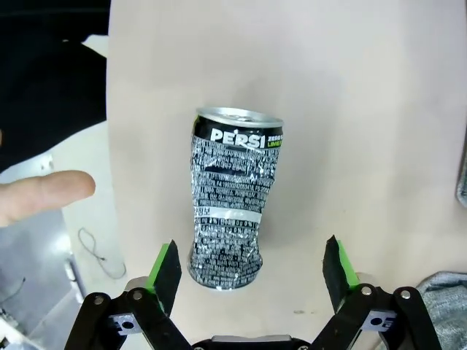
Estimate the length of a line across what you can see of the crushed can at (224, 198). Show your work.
Physical size ~ 4.1 cm
Endpoints: (192, 193), (264, 205)
Apparent size = sqrt((264 - 192)**2 + (205 - 193)**2) = 73 px
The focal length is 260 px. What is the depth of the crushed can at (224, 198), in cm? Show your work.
Depth = focal length * physical size / apparent size = 260 * 4.1 / 73 = 14.6 cm
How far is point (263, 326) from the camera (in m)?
0.229
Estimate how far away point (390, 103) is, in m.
0.151
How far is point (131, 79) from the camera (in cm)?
17.6
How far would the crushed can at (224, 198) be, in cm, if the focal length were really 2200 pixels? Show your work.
Depth = focal length * physical size / apparent size = 2200 * 4.1 / 73 = 123.6 cm
